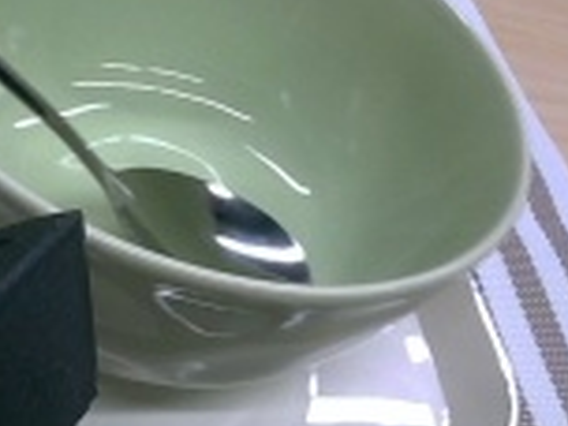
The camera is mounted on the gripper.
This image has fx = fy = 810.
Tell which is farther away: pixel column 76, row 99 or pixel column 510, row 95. pixel column 76, row 99
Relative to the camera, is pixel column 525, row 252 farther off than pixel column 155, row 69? yes
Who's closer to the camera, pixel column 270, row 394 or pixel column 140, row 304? pixel column 140, row 304
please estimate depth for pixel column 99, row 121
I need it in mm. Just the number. 200
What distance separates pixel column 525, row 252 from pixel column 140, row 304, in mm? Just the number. 161
